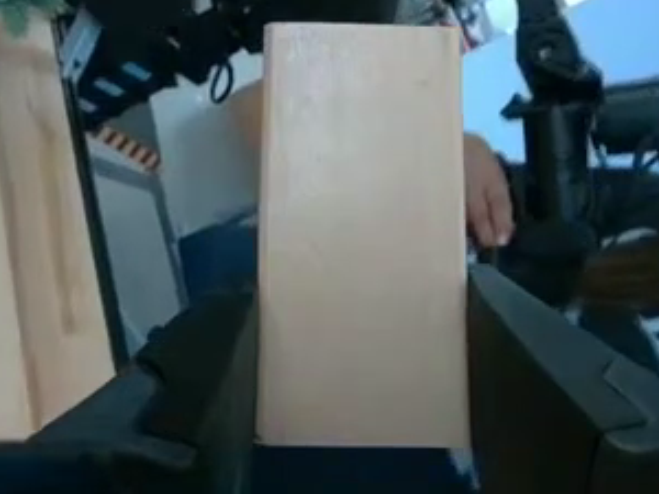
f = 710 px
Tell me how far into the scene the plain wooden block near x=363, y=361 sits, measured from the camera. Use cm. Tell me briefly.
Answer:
The plain wooden block near x=363, y=361 sits 10.2 cm from the camera.
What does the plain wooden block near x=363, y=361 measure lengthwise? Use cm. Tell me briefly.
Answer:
The real-world length of the plain wooden block near x=363, y=361 comes to approximately 6.2 cm.
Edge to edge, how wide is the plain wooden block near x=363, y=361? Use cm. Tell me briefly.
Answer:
The plain wooden block near x=363, y=361 is roughly 3.0 cm across.
